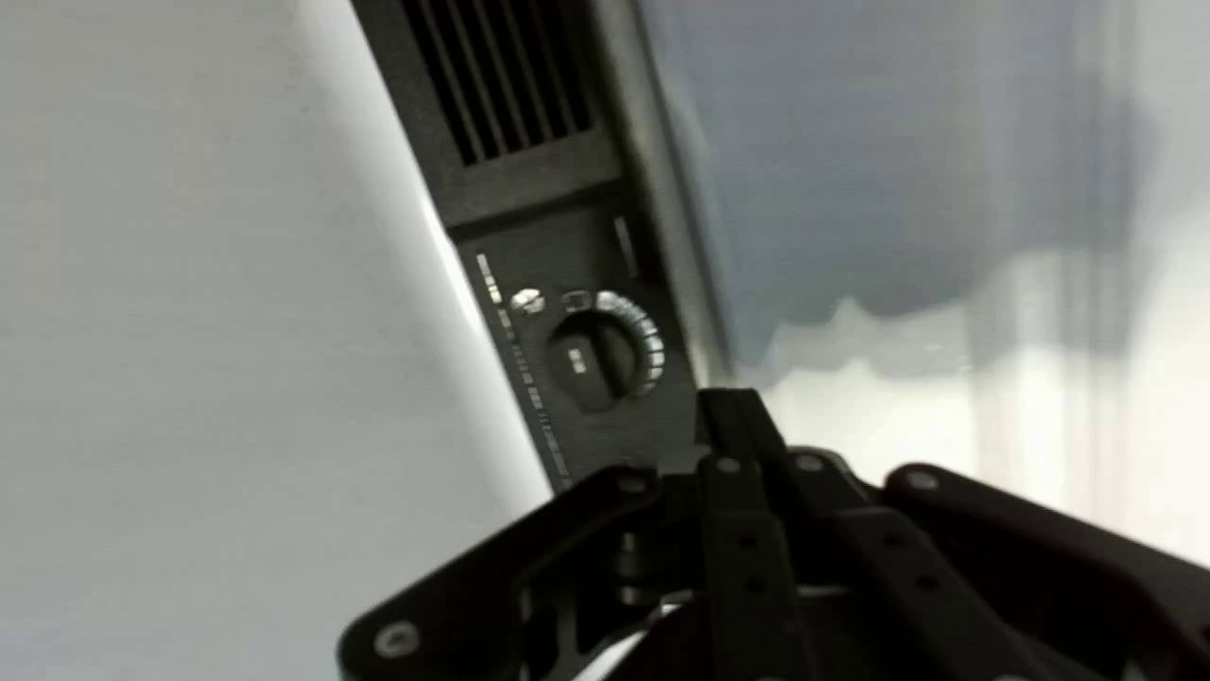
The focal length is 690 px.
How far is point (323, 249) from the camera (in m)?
0.165
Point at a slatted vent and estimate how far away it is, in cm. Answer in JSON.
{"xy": [493, 41], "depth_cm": 15.1}
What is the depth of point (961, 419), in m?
0.176
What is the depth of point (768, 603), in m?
0.085
